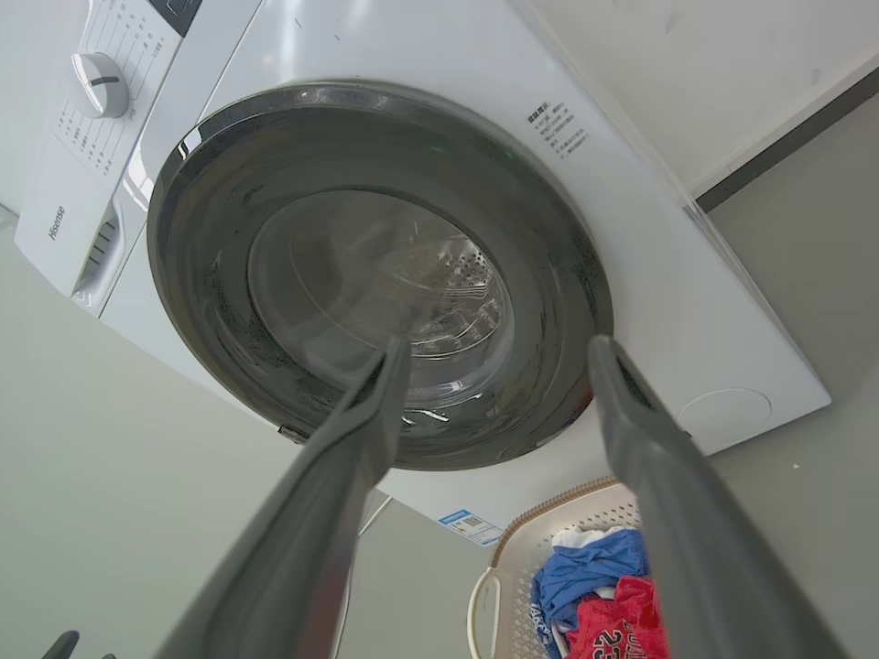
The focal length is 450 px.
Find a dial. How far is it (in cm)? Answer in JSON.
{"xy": [98, 92], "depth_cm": 38.3}
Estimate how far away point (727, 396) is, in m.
0.54
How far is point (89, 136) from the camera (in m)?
0.42
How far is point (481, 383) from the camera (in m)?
0.57
